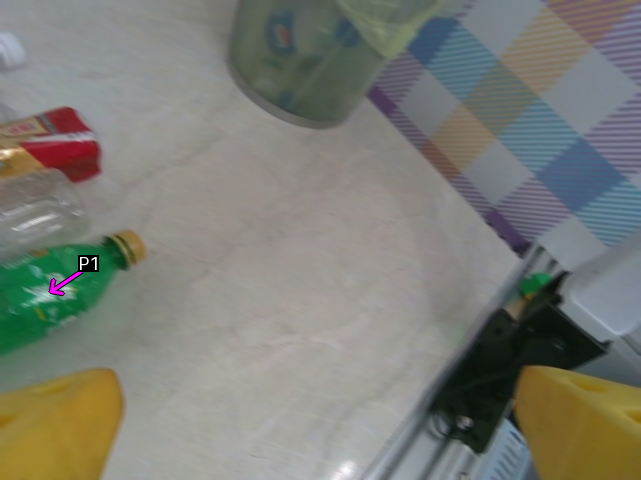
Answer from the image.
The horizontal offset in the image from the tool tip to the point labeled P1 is 18.0 centimeters to the left.
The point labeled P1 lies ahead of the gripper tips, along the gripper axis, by 15.7 centimeters.
